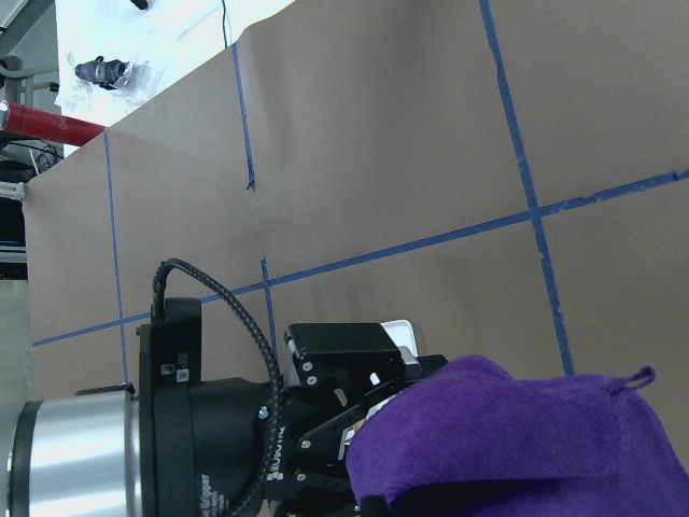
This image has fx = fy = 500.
nearer item, point (130, 92) vs point (192, 193)	point (192, 193)
point (118, 296) range from camera (m)	0.996
point (269, 324) or point (39, 224) nearer camera	point (269, 324)
est. distance point (130, 92) to point (98, 155) (m)	0.187
front-most of point (98, 155), point (143, 470)	point (143, 470)
